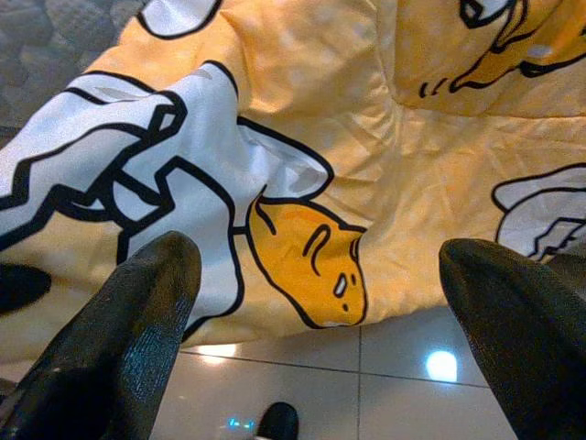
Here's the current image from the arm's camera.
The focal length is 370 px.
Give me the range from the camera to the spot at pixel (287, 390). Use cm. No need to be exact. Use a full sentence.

The camera is separated from the spot at pixel (287, 390) by 67 cm.

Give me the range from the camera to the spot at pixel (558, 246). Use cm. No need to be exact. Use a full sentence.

The camera is separated from the spot at pixel (558, 246) by 43 cm.

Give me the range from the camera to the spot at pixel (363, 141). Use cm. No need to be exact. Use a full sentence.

The camera is separated from the spot at pixel (363, 141) by 31 cm.

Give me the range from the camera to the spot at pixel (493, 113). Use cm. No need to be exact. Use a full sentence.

The camera is separated from the spot at pixel (493, 113) by 36 cm.

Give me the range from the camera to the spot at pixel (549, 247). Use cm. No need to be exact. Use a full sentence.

The camera is separated from the spot at pixel (549, 247) by 43 cm.

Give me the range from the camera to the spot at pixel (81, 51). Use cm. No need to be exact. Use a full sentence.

The camera is separated from the spot at pixel (81, 51) by 43 cm.

